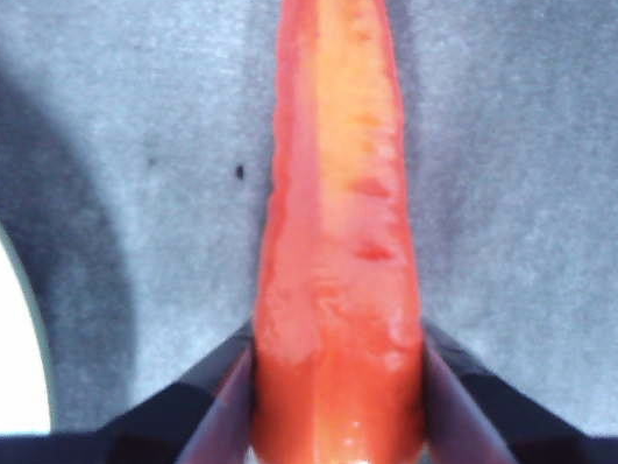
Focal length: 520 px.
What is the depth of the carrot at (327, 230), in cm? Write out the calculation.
Actual span ≈ 3.2 cm
Edge pixels: (264, 230), (410, 230)
Span in the image = 410 - 264 = 146 px
Depth = focal length * actual span / span in the image = 520 * 3.2 / 146 = 11.4 cm
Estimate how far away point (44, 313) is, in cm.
14.7
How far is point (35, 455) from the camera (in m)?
0.055
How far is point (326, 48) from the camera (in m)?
0.112
